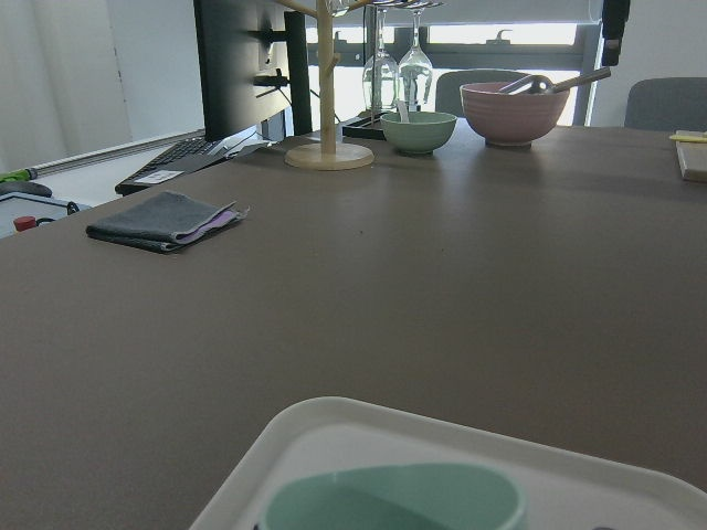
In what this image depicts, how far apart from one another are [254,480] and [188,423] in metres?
0.067

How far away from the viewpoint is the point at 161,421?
29.5 cm

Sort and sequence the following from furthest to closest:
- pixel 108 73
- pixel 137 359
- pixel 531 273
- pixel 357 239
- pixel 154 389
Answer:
pixel 108 73 > pixel 357 239 > pixel 531 273 > pixel 137 359 > pixel 154 389

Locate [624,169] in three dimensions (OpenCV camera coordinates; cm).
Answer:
(41.9, -15.3, 79.4)

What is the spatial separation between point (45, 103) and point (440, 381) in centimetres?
243.6

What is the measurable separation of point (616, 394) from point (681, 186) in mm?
532

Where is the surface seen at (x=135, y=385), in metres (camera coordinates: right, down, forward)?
(-0.138, 0.074, 0.323)

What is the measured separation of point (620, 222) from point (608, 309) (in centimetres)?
22.1

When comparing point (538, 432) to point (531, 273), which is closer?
point (538, 432)

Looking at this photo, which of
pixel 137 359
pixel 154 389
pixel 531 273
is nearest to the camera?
pixel 154 389

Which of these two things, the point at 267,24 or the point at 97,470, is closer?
the point at 97,470

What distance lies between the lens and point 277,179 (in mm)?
763

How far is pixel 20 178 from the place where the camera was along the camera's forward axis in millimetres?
1111

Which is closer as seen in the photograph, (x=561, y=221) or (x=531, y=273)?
(x=531, y=273)

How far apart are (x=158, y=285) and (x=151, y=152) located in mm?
1056

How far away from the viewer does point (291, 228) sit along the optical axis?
1.886 feet

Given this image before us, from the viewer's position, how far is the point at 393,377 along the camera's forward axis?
32.9cm

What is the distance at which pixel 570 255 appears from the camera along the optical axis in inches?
19.60

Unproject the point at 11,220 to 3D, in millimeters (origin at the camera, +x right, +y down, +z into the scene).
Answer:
(-541, -76, 809)

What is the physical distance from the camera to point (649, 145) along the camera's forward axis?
3.112 ft

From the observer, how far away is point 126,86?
2.110m

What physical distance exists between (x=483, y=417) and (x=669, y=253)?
1.077ft

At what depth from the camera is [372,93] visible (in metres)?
1.097
